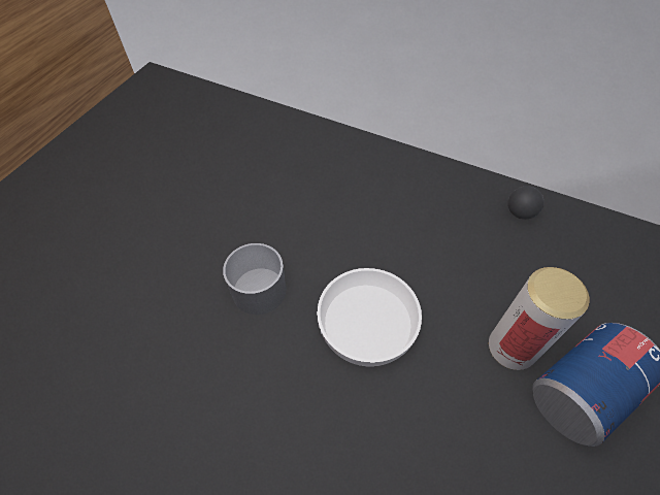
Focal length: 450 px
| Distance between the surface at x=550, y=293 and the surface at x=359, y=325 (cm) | 20.9 centimeters |
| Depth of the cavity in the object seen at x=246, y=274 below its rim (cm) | 5.1 centimeters |
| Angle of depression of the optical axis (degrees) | 55 deg |
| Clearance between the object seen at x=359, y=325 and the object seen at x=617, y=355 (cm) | 12.3 centimeters |
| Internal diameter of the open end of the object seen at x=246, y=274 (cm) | 6.3 centimeters |
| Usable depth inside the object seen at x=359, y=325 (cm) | 2.6 centimeters |
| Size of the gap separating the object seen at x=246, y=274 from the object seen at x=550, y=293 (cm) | 24.2 centimeters |
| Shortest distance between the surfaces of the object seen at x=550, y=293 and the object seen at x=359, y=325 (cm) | 8.0 centimeters |
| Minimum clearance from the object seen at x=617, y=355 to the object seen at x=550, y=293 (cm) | 1.4 centimeters |
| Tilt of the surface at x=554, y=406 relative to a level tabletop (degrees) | 90 deg |
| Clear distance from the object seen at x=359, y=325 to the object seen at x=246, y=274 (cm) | 4.7 centimeters |
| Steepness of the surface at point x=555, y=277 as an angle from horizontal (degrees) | 0 deg |
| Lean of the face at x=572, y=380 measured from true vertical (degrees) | 62 deg |
